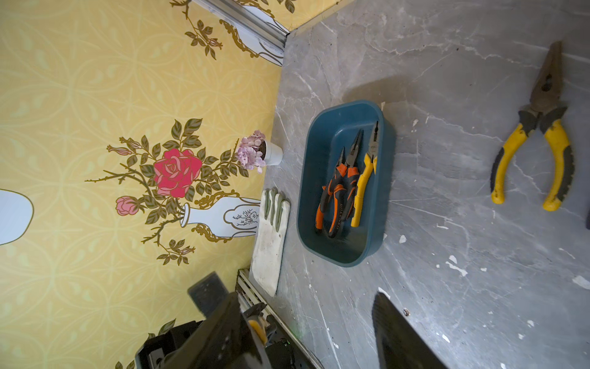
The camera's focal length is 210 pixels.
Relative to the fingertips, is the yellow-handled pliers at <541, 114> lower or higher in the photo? In the photo, the yellow-handled pliers at <541, 114> appears higher than the fingertips.
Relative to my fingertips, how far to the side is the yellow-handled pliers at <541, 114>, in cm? Should be 24.7cm to the right.
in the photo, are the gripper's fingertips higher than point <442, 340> Yes.
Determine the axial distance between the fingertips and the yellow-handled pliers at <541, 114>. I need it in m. 0.162m in the pointing direction.
